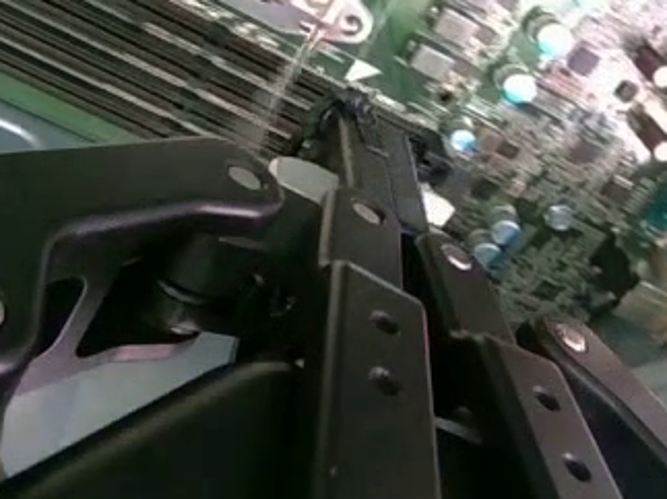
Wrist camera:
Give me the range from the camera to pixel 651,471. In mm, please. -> approximately 105 mm
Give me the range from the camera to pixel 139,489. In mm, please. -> approximately 70 mm
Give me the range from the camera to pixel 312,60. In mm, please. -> approximately 214 mm
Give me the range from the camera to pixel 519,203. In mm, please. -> approximately 240 mm
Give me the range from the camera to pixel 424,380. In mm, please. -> approximately 90 mm
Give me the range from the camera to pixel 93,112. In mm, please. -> approximately 218 mm
